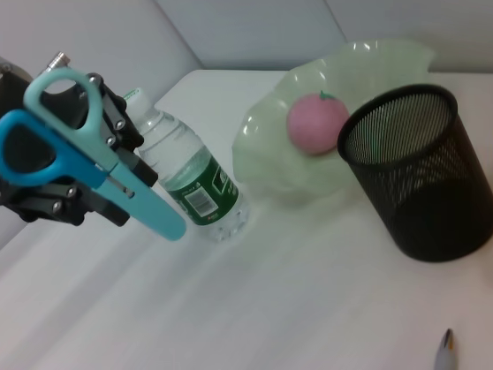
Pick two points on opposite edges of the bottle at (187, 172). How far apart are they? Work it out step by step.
Physical size ≈ 18.0 cm
Edges: (128, 94), (234, 233)
Size in pixels = √((234 − 128)² + (233 − 94)²) = 175 px
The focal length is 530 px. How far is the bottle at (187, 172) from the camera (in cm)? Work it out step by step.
Depth = focal length × physical size ÷ size in pixels = 530 × 18.0 ÷ 175 = 54.5 cm
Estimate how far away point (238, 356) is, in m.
0.433
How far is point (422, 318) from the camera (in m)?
0.368
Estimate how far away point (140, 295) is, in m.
0.569
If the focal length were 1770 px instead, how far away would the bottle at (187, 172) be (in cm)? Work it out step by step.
Depth = focal length × physical size ÷ size in pixels = 1770 × 18.0 ÷ 175 = 182.1 cm
